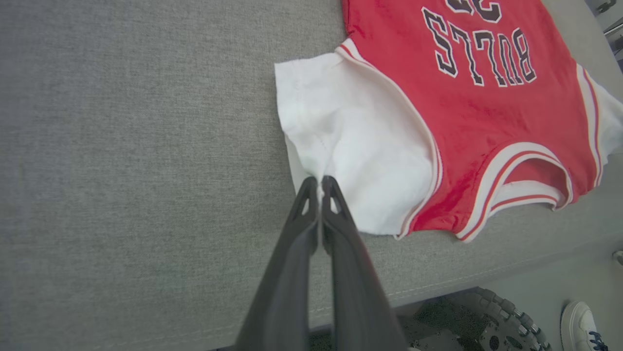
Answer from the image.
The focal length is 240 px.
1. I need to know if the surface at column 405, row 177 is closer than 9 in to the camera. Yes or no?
yes
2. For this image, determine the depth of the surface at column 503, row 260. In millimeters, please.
214 mm
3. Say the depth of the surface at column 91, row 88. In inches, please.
5 in
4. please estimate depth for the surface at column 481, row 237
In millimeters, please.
203 mm
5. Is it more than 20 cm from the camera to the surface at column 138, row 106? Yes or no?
no
